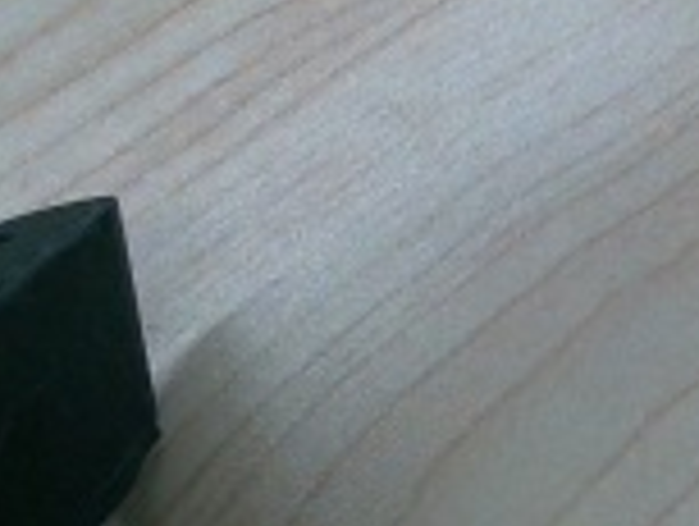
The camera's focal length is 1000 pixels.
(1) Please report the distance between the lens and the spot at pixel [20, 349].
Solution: ~75 millimeters
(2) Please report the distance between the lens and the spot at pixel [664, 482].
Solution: ~94 millimeters
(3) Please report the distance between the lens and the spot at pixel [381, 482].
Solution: ~99 millimeters
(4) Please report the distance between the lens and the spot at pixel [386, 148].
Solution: ~113 millimeters
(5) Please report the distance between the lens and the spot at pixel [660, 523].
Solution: ~92 millimeters
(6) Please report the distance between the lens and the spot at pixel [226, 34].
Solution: ~122 millimeters
